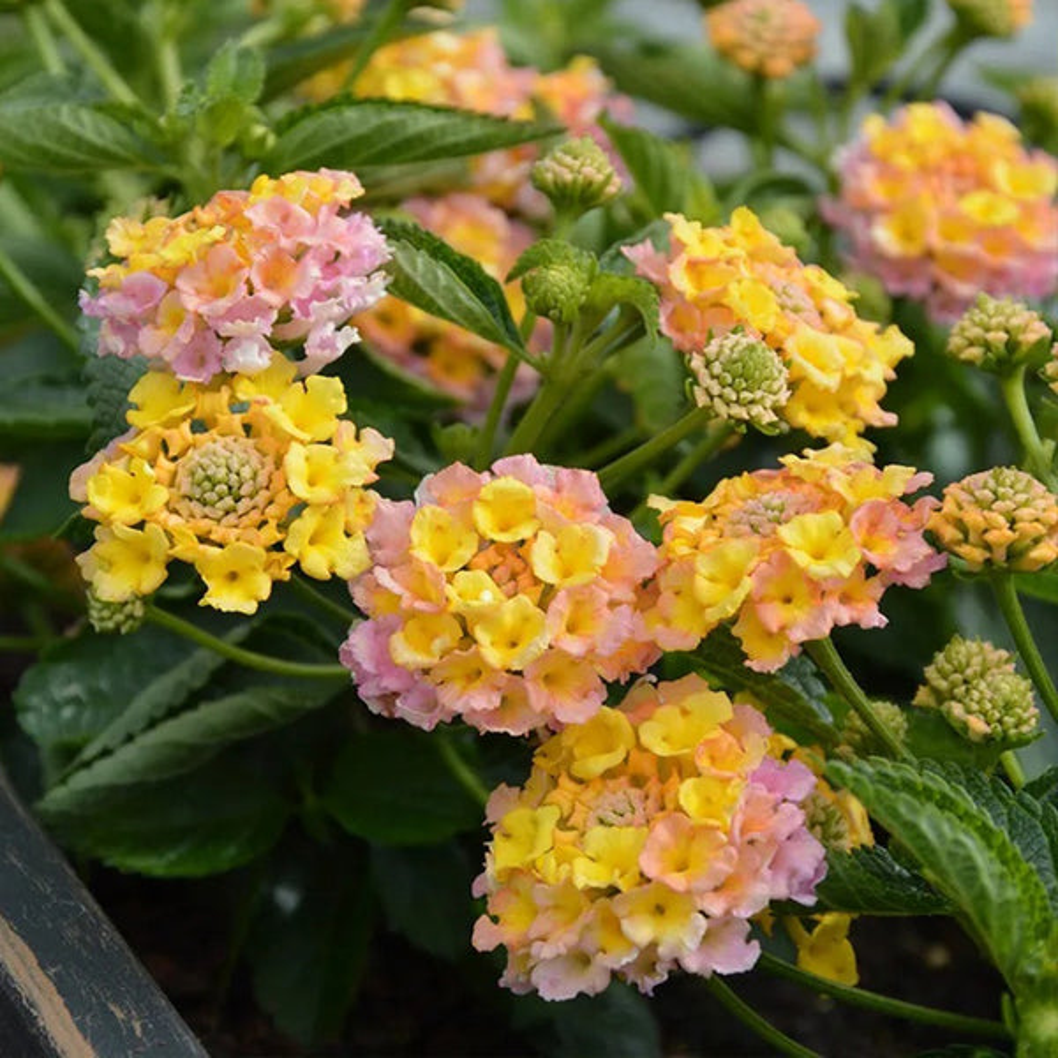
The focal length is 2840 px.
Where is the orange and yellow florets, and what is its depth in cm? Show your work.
Location: (644, 845)
Endpoints: (478, 947), (799, 764)
Apparent size = sqrt((799 - 478)**2 + (947 - 764)**2) = 369 px
True size ~ 4.3 cm
Depth = focal length * true size / apparent size = 2840 * 4.3 / 369 = 33.1 cm
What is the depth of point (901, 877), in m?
0.35
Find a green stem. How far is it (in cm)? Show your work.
Location: (884, 1002)
Endpoints: (757, 963), (1009, 1037)
Apparent size = sqrt((1009 - 757)**2 + (1037 - 963)**2) = 263 px
True size ~ 3.3 cm
Depth = focal length * true size / apparent size = 2840 * 3.3 / 263 = 35.6 cm
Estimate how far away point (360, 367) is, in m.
0.47
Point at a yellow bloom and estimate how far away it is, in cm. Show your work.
Location: (820, 545)
Endpoints: (780, 526), (857, 565)
Apparent size = sqrt((857 - 780)**2 + (565 - 526)**2) = 86 px
True size ~ 1.0 cm
Depth = focal length * true size / apparent size = 2840 * 1.0 / 86 = 33.0 cm
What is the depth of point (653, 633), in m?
0.34
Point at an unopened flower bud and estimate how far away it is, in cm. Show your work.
Location: (979, 692)
Endpoints: (933, 660), (1034, 730)
Apparent size = sqrt((1034 - 933)**2 + (730 - 660)**2) = 123 px
True size ~ 1.5 cm
Depth = focal length * true size / apparent size = 2840 * 1.5 / 123 = 34.6 cm
